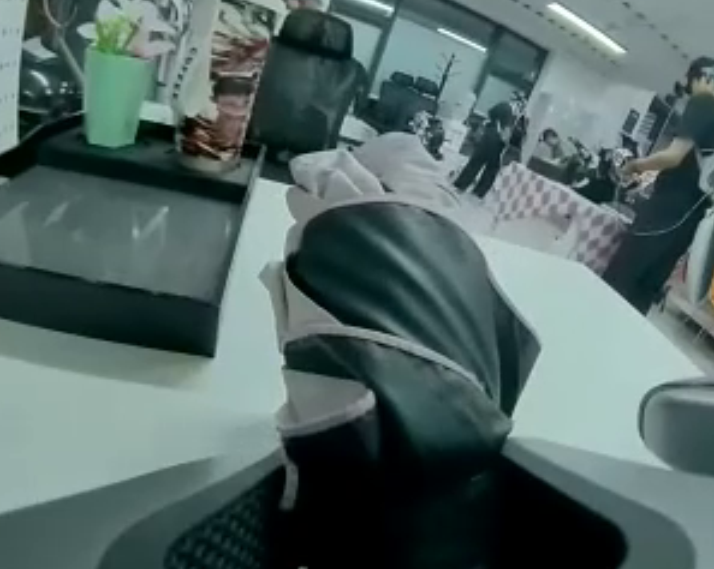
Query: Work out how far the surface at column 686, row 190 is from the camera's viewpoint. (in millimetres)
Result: 1207
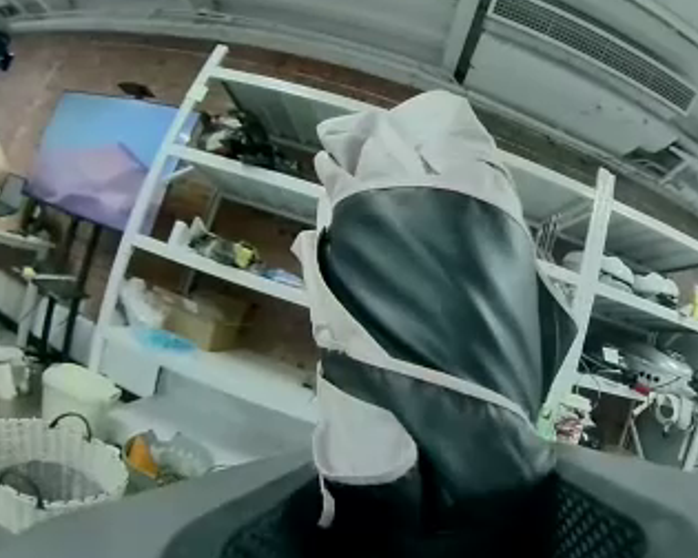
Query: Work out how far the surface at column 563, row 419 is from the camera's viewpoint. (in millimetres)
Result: 734
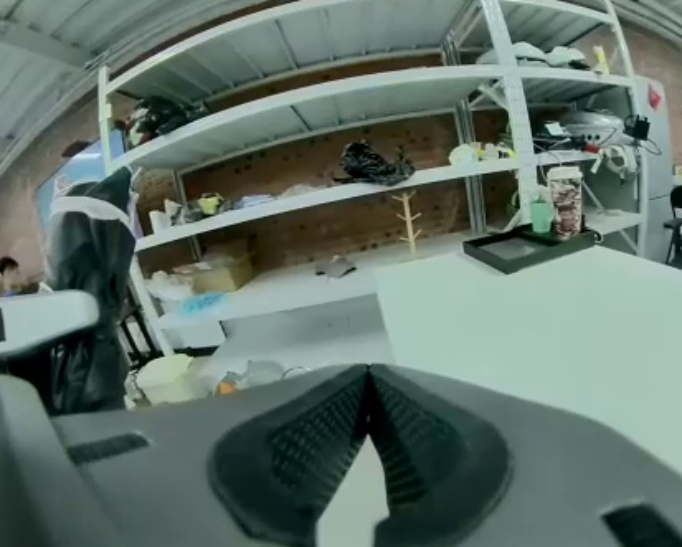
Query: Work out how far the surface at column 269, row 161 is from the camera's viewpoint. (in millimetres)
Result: 1559
